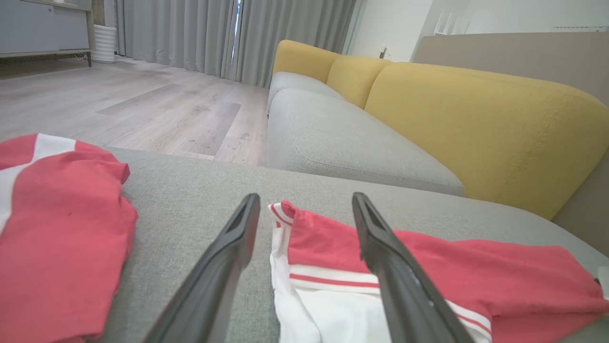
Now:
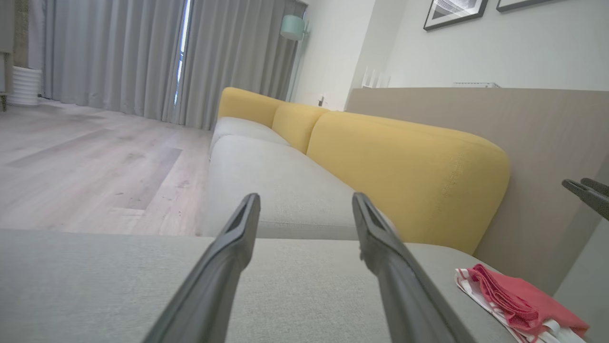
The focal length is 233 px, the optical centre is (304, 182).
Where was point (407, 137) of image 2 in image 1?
[489, 88]
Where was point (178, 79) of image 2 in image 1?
[235, 33]
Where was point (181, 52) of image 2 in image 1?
[238, 4]
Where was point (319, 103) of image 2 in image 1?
[381, 54]
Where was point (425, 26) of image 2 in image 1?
out of view
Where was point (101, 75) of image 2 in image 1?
[166, 32]
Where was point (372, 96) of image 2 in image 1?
[446, 45]
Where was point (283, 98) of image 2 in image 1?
[340, 51]
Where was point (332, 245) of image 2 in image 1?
[403, 188]
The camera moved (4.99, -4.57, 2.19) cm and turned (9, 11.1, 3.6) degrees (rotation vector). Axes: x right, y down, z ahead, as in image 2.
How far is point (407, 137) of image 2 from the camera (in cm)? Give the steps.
Match in image 1: (489, 88)
Lens distortion: too large to triangulate
Depth by eye ≈ 86.0 cm
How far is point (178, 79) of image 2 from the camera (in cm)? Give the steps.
Match in image 1: (235, 33)
Lens distortion: small
With the camera's turn undone = (235, 33) rotated by (-9, -11.1, -3.6) degrees = (182, 77)
Disparity in x = 182 − 178 = 4 px, too small to triangulate
Depth by eye ≈ 302.6 cm
